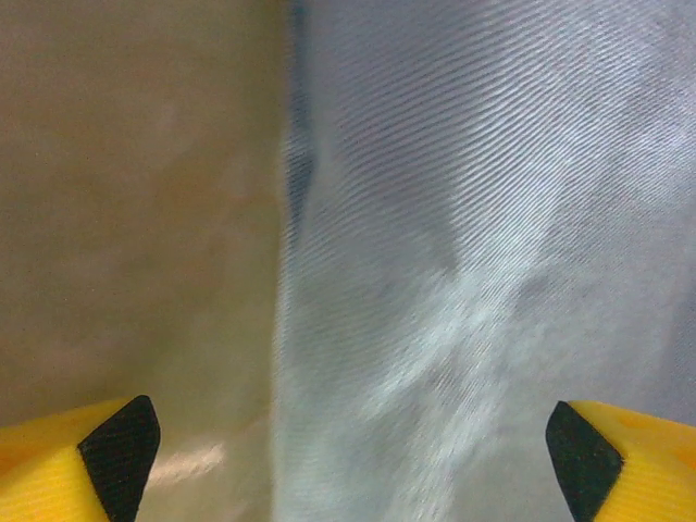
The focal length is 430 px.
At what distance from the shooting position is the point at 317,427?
0.395ft

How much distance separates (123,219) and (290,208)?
39 millimetres

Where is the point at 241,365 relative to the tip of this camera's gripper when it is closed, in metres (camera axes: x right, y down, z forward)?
(-0.028, -0.003, 0.013)

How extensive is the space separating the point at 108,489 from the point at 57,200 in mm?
57

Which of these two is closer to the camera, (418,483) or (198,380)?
(198,380)

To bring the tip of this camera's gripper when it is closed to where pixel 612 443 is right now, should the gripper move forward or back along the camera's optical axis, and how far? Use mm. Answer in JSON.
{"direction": "back", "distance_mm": 23}

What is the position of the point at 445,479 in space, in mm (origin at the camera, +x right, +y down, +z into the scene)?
(34, 76, 148)

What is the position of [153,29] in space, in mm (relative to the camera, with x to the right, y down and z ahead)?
(-42, -50, 92)

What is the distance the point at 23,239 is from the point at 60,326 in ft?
0.06

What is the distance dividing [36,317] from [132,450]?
0.109 ft

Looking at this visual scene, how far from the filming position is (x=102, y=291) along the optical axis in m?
0.09

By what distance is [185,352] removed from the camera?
10.1 centimetres

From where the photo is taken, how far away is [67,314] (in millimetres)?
88

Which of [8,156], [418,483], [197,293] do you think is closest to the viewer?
[8,156]

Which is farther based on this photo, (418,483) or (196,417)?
(418,483)

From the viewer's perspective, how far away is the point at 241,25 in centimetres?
10.1

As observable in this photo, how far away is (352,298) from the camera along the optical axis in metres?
0.12

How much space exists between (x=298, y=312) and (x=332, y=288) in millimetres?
11

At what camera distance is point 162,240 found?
9.7cm

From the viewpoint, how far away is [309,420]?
0.12 meters

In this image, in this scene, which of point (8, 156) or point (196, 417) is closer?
point (8, 156)

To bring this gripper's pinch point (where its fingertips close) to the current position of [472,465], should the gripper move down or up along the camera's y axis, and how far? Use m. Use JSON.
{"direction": "down", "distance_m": 0.045}

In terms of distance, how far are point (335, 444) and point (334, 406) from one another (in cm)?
1.2

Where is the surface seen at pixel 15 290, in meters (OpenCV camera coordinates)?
(-0.066, 0.006, 0.084)

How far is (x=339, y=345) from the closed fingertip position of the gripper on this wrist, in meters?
0.03

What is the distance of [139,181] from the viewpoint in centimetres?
9.3

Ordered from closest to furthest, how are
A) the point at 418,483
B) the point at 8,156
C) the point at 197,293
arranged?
the point at 8,156
the point at 197,293
the point at 418,483
